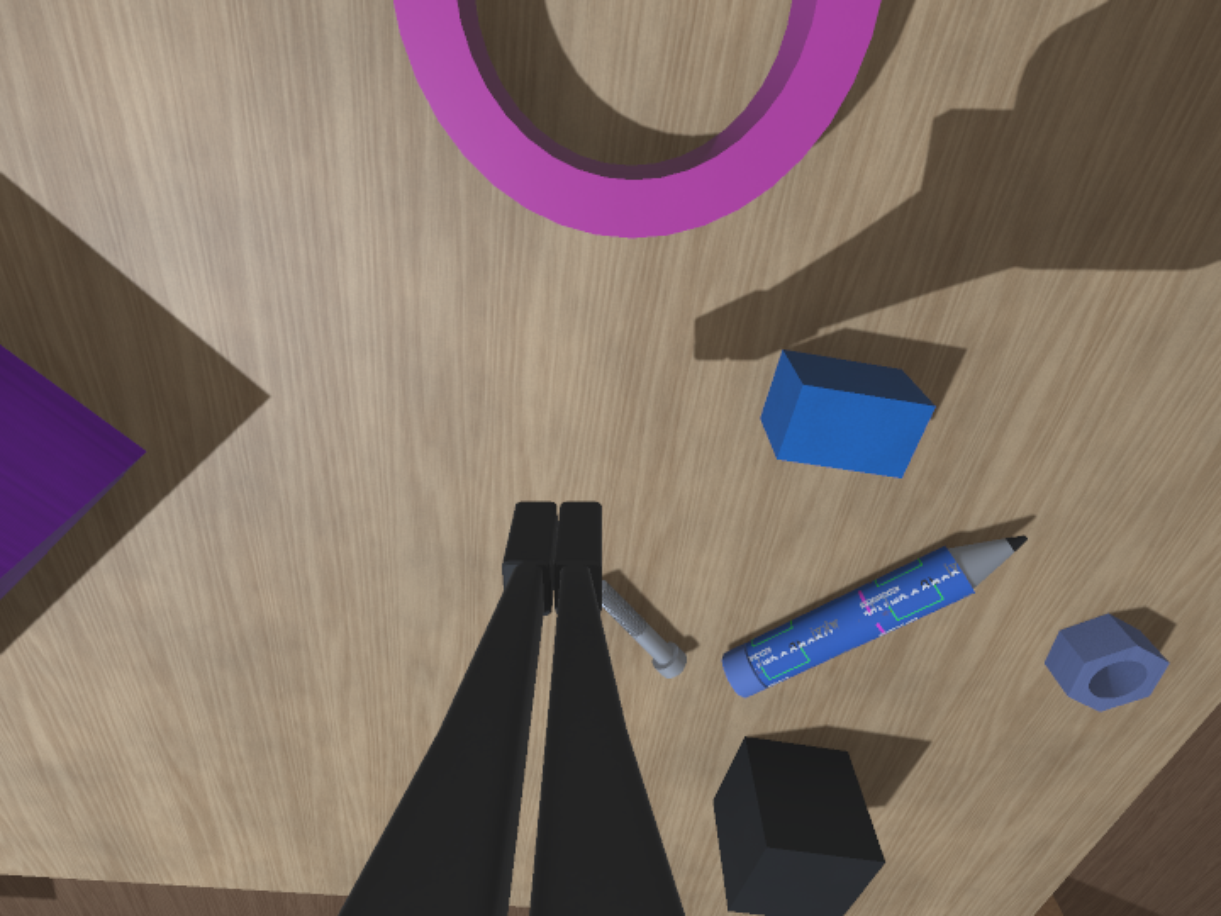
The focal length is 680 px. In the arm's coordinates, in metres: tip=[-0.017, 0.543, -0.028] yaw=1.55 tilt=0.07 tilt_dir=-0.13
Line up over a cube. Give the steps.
Cube: at (794, 832)
Where the gripper would land: (573, 394)
Offset right in the image ≈ 0.087 m
Offset up in the image ≈ -0.171 m
Image right, in the arm's axes = (cos(yaw), sin(yaw)) = (cos(1.55), sin(1.55)) = (0.021, 1.000)
Image up, in the arm's axes = (-sin(yaw), cos(yaw)) = (-1.000, 0.021)
Move = offset right * image right + offset up * image up = 0.087 * (0.021, 1.000) + (-0.171) * (-1.000, 0.021) = (0.173, 0.083) m
New position = tip + move = (-0.017, 0.543) + (0.173, 0.083) = (0.156, 0.626) m
Distance to move = sqrt(0.173^2 + 0.083^2) = 0.192 m
Lined up to begin with (within 0.02 m)? 0.192 >= 0.02, so no
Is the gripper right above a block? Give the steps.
Block: at (845, 414)
Where the gripper would land: (573, 394)
Offset right in the image ≈ 0.078 m
Offset up in the image ≈ 0.007 m, ignoring height (the point only appears below the landing spot because of the viewpoint)
Image right, in the arm's axes = (cos(yaw), sin(yaw)) = (cos(1.55), sin(1.55)) = (0.021, 1.000)
Image up, in the arm's axes = (-sin(yaw), cos(yaw)) = (-1.000, 0.021)
Move = offset right * image right + offset up * image up = 0.078 * (0.021, 1.000) + 0.007 * (-1.000, 0.021) = (-0.005, 0.078) m
New position = tip + move = (-0.017, 0.543) + (-0.005, 0.078) = (-0.022, 0.621) m
Distance to move = sqrt((-0.005)^2 + 0.078^2) = 0.078 m
Lined up (within 0.02 m)? 0.078 >= 0.02, so no
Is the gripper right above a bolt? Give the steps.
Bolt: at (645, 635)
Where the gripper would land: (573, 394)
Offset right in the image ≈ 0.026 m
Offset up in the image ≈ -0.096 m
Image right, in the arm's axes = (cos(yaw), sin(yaw)) = (cos(1.55), sin(1.55)) = (0.021, 1.000)
Image up, in the arm's axes = (-sin(yaw), cos(yaw)) = (-1.000, 0.021)
Move = offset right * image right + offset up * image up = 0.026 * (0.021, 1.000) + (-0.096) * (-1.000, 0.021) = (0.097, 0.024) m
New position = tip + move = (-0.017, 0.543) + (0.097, 0.024) = (0.080, 0.567) m
Distance to move = sqrt(0.097^2 + 0.024^2) = 0.100 m
Lined up (within 0.02 m)? 0.100 >= 0.02, so no
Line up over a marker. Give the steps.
Marker: at (864, 614)
Where the gripper would land: (573, 394)
Offset right in the image ≈ 0.104 m
Offset up in the image ≈ -0.079 m
Image right, in the arm's axes = (cos(yaw), sin(yaw)) = (cos(1.55), sin(1.55)) = (0.021, 1.000)
Image up, in the arm's axes = (-sin(yaw), cos(yaw)) = (-1.000, 0.021)
Move = offset right * image right + offset up * image up = 0.104 * (0.021, 1.000) + (-0.079) * (-1.000, 0.021) = (0.081, 0.102) m
New position = tip + move = (-0.017, 0.543) + (0.081, 0.102) = (0.064, 0.645) m
Distance to move = sqrt(0.081^2 + 0.102^2) = 0.130 m
Lined up to begin with (within 0.02 m)? 0.130 >= 0.02, so no
